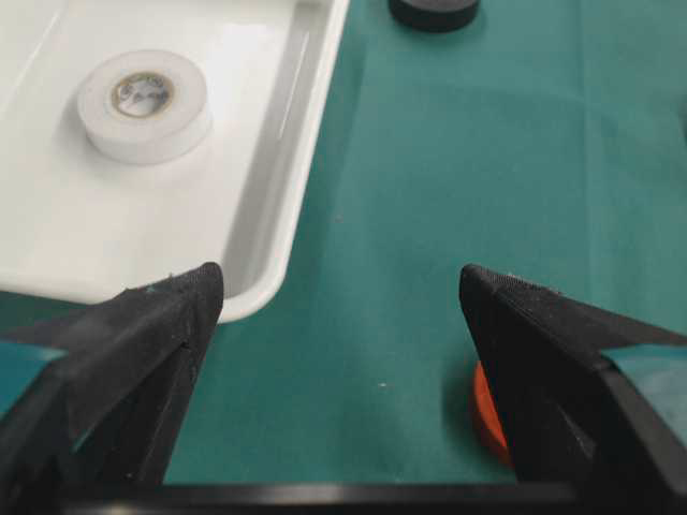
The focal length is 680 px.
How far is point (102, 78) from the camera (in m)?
0.410
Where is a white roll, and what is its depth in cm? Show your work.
Pixel: (143, 105)
Edge pixels: (81, 117), (206, 98)
Apparent size = √((206 − 81)² + (117 − 98)²) = 126 px
Actual size ≈ 7.3 cm
Depth = focal length × actual size / apparent size = 680 × 7.3 / 126 = 39.4 cm
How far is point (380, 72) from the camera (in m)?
0.451
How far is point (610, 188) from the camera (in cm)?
40.6
